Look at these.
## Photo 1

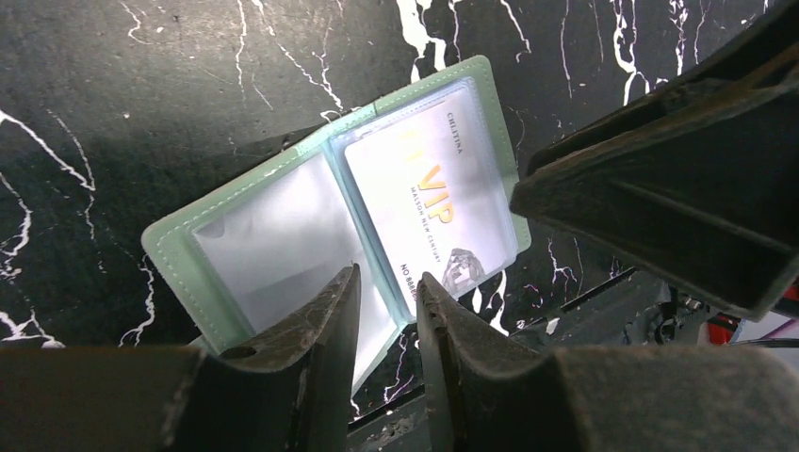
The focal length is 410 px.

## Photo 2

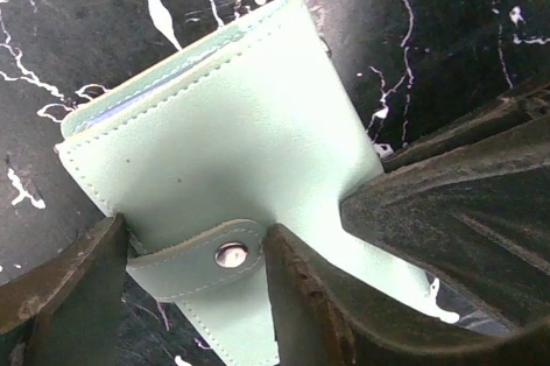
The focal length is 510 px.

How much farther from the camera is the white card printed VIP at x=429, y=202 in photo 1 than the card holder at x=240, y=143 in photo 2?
45 millimetres.
